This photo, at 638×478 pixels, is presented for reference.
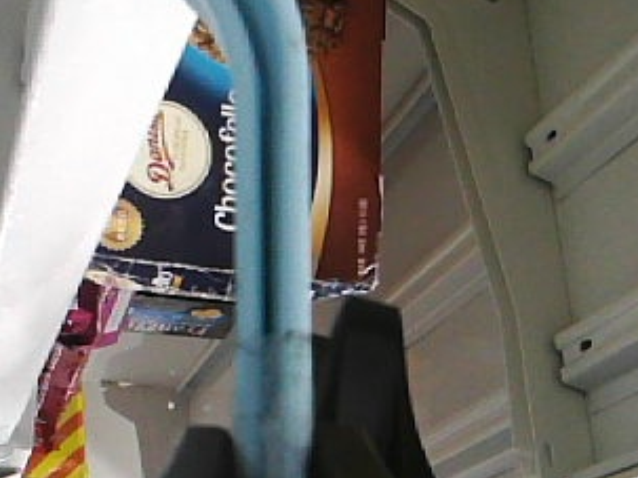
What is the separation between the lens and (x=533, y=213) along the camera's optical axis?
0.59 m

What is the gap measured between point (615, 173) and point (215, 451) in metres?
0.48

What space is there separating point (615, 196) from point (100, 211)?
0.36 metres

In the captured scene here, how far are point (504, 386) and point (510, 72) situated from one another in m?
0.19

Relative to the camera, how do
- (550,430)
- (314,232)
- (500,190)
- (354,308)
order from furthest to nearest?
(500,190) > (550,430) > (314,232) > (354,308)

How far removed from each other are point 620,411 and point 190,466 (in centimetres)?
45.9

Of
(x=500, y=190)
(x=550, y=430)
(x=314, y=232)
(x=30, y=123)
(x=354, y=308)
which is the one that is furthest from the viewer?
(x=500, y=190)

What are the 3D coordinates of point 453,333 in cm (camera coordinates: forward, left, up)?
(70.1, -9.0, -6.4)

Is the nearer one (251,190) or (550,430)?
(251,190)

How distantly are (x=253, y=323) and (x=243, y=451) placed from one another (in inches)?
0.53

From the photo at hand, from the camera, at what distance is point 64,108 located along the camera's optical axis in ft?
0.71

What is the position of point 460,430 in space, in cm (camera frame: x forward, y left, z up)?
(65.7, -8.8, -12.1)

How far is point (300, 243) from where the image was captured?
0.11 m

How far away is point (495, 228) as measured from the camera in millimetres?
584

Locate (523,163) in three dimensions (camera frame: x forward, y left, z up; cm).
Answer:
(61.0, -11.9, 4.4)

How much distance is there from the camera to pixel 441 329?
28.38 inches

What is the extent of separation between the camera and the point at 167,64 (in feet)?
0.70

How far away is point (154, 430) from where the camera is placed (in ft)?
4.53

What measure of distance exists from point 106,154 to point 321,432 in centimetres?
13.8

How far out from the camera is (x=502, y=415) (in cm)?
60.3

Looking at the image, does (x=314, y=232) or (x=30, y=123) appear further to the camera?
(x=314, y=232)

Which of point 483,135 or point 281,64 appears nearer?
point 281,64

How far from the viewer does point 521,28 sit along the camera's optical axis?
66.2 cm
